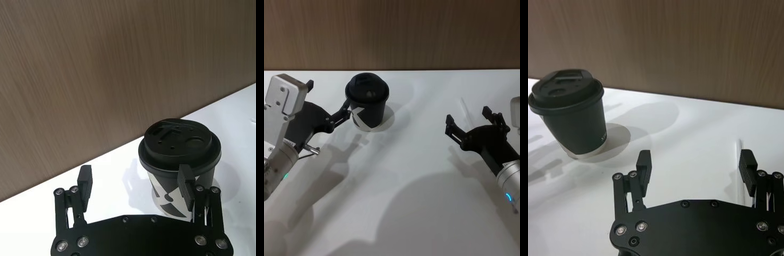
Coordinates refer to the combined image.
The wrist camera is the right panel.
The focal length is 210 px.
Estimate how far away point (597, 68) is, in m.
0.45
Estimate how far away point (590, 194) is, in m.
0.26
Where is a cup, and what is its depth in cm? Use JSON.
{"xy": [569, 112], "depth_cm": 24.2}
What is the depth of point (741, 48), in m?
0.35
